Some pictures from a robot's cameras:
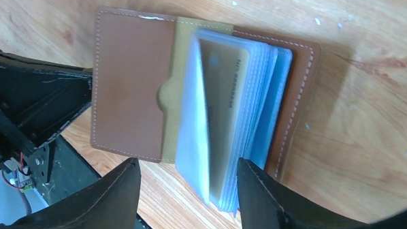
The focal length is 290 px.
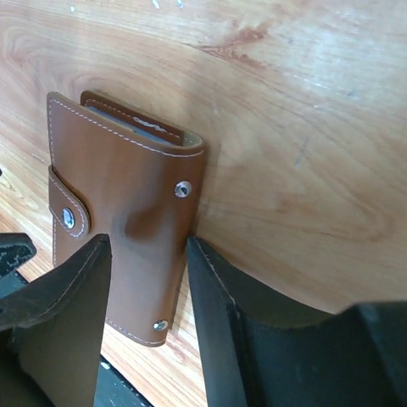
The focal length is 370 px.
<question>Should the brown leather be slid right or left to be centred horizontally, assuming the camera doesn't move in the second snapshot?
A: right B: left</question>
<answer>A: right</answer>
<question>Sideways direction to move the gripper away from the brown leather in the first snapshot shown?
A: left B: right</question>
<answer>B: right</answer>
